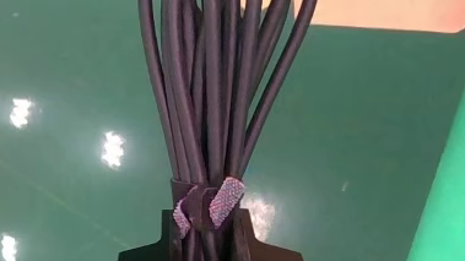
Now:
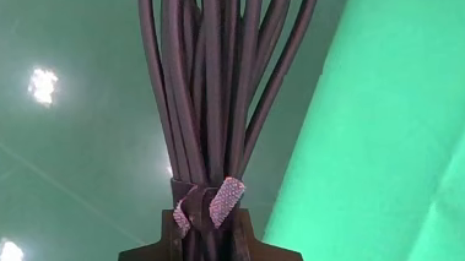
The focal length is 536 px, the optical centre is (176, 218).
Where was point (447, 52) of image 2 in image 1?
out of view
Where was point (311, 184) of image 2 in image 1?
out of view
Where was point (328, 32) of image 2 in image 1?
[440, 140]
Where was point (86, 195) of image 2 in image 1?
out of view
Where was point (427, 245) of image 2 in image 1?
out of view
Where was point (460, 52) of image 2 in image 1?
out of view
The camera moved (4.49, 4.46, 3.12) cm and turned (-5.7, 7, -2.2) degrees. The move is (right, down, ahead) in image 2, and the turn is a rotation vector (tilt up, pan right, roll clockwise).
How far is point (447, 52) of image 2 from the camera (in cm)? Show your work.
Same point in image 1: out of view, so can't triangulate
Depth ≈ 35.7 cm
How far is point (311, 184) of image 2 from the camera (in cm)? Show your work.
Same point in image 1: out of view, so can't triangulate
Depth ≈ 43.7 cm
